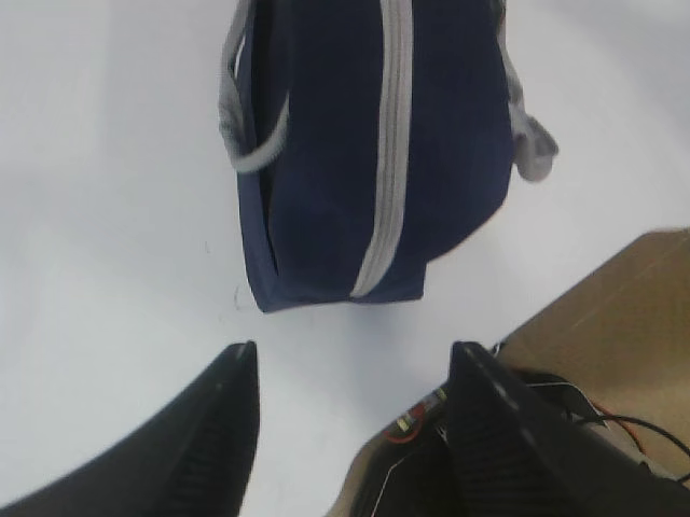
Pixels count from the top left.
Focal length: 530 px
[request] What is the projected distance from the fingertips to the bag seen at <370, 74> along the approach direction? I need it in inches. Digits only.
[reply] 6.6
